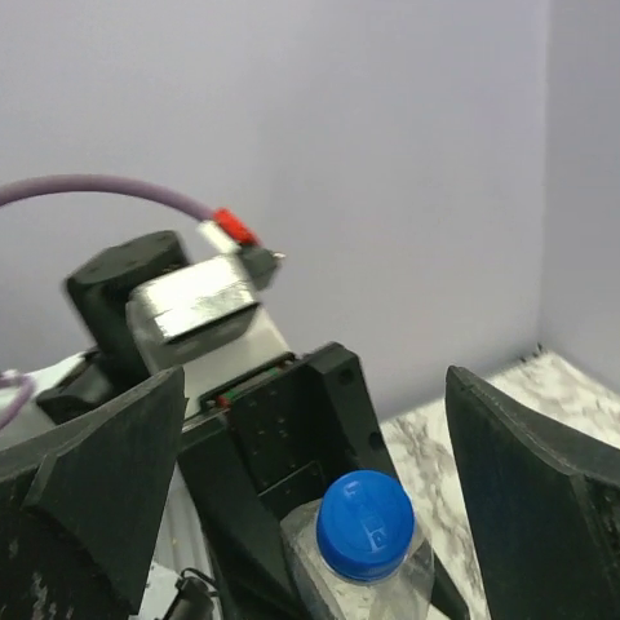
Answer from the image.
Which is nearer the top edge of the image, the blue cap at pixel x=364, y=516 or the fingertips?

The fingertips.

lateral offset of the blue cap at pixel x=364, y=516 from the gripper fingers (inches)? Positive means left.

-0.6

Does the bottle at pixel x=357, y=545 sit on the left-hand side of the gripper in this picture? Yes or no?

No.

